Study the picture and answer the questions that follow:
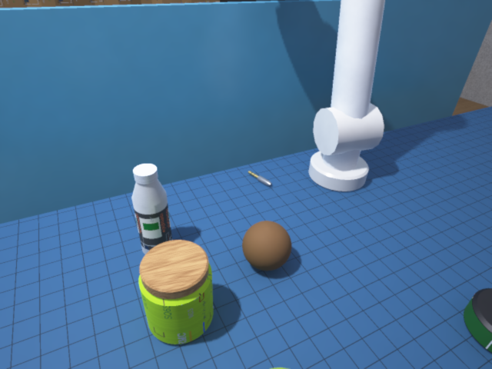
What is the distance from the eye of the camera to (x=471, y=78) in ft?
9.140

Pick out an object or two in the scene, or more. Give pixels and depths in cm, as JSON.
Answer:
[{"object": "ball", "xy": [267, 245], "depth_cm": 44.6}, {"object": "jar", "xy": [177, 290], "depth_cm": 33.9}]

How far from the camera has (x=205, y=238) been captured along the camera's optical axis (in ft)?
1.761

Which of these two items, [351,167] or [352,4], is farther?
[351,167]

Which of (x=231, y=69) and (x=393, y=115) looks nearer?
(x=231, y=69)

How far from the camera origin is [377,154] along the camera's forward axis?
0.780 m

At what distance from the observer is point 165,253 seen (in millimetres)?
378

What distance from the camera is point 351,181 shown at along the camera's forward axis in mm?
637

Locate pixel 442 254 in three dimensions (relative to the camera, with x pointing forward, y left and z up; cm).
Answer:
(52.7, -30.9, -10.9)

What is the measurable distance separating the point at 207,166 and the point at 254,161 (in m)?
0.143

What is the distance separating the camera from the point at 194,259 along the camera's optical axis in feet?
1.220

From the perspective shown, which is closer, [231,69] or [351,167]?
[351,167]

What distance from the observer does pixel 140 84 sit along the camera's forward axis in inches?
26.89

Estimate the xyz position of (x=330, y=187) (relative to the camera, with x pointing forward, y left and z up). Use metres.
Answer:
(0.651, -0.163, -0.005)

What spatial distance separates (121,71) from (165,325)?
0.496 meters

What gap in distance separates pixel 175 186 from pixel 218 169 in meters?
0.254

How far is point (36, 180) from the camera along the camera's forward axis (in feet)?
2.262

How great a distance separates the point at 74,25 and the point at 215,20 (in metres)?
0.264
